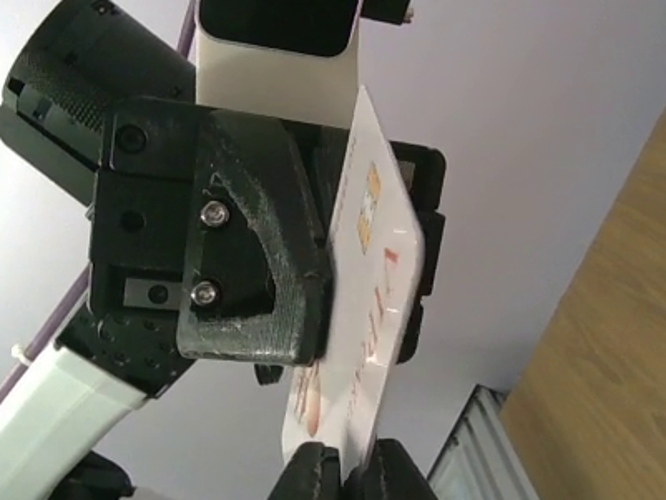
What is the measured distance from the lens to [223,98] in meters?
0.182

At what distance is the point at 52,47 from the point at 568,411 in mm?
516

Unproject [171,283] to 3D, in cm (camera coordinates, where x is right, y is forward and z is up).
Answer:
(-4.8, 19.4, -1.0)

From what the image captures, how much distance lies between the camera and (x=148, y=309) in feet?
0.635

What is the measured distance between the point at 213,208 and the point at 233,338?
0.036 metres

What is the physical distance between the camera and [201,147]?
0.169m

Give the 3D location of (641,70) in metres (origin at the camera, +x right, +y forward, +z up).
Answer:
(0.315, 0.651, 0.183)

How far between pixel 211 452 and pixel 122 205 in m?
0.642

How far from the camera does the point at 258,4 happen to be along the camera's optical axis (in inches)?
6.57

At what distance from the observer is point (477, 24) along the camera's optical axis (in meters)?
0.641

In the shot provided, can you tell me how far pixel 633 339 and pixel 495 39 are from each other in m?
0.319

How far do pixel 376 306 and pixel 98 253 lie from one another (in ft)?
0.387

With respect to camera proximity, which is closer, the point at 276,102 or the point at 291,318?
the point at 291,318

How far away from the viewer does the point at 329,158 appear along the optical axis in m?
0.167

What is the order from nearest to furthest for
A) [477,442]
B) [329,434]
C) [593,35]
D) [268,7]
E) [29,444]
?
1. [329,434]
2. [268,7]
3. [29,444]
4. [593,35]
5. [477,442]

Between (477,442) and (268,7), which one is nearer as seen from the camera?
(268,7)

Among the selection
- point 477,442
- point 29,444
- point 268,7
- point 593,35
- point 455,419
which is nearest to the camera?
point 268,7

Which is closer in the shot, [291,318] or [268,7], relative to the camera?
[291,318]

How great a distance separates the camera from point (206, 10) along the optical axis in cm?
16.7

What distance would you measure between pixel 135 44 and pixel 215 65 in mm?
82

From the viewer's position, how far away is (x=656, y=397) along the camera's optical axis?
1.564 feet

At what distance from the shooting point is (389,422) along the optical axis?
0.779 meters

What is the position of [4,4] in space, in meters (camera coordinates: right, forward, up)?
(-0.303, 0.603, 0.227)
